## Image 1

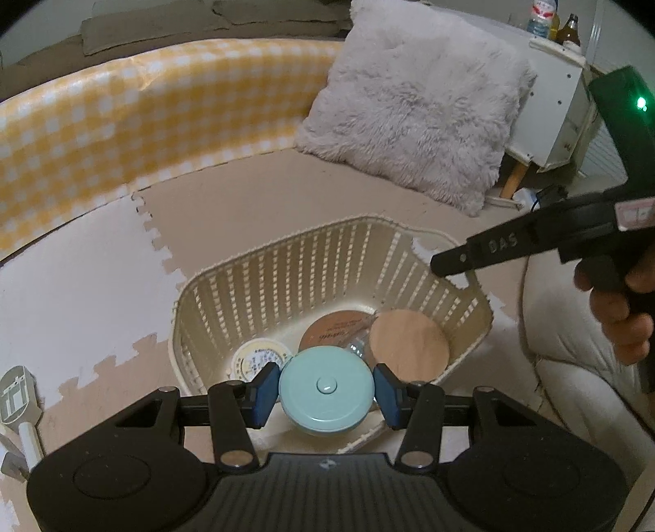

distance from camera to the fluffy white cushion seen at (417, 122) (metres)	0.409
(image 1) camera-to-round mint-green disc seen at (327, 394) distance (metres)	0.136
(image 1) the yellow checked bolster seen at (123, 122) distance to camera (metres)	0.297
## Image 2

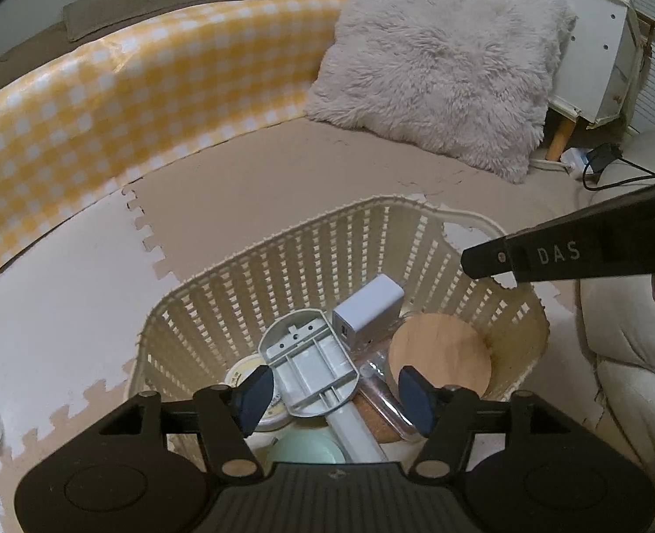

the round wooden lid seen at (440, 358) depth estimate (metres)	0.184
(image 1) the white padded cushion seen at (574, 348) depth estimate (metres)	0.232
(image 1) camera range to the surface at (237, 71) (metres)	0.352
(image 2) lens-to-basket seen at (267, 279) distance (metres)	0.194
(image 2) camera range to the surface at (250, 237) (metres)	0.322
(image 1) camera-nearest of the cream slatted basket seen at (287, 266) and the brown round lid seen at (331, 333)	cream slatted basket
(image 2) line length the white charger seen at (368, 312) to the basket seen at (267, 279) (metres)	0.067
